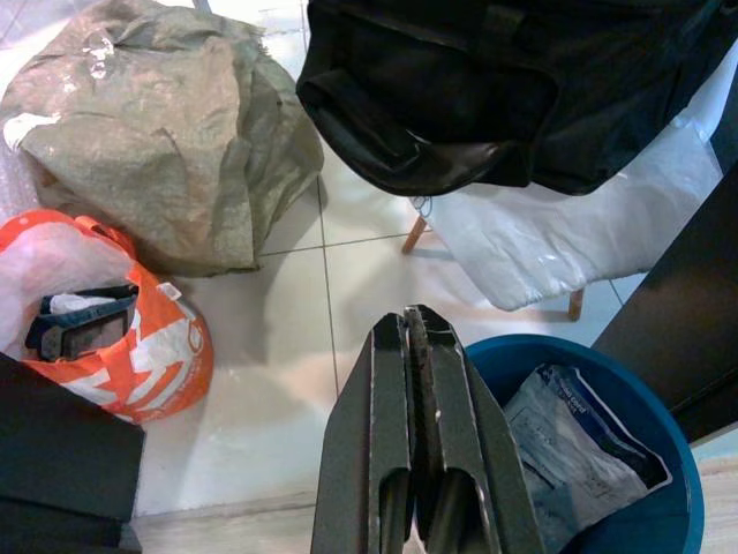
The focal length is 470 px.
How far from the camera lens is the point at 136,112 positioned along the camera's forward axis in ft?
2.643

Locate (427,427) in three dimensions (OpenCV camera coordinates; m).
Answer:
(0.008, 0.023, 0.072)

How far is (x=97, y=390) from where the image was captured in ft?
2.130

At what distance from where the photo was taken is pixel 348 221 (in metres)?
1.076

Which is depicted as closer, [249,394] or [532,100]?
[532,100]

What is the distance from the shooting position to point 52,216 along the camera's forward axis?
71.9 cm

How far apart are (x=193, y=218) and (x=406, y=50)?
43.4 cm

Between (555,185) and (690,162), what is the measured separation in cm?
16.8

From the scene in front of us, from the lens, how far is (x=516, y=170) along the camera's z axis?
0.537 meters

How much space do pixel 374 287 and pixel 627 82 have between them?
61.6cm

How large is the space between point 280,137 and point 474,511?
0.965 m

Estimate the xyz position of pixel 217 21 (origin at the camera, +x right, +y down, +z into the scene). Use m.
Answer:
(-0.332, -0.544, 0.994)

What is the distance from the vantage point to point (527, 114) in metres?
0.476

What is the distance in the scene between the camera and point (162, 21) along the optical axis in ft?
3.119

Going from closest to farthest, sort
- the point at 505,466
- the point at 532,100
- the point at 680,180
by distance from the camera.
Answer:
the point at 505,466, the point at 532,100, the point at 680,180

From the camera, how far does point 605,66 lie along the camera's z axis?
0.425 m

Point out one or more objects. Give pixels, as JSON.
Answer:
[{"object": "orange bag", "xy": [108, 336]}]

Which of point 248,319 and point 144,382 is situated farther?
point 248,319
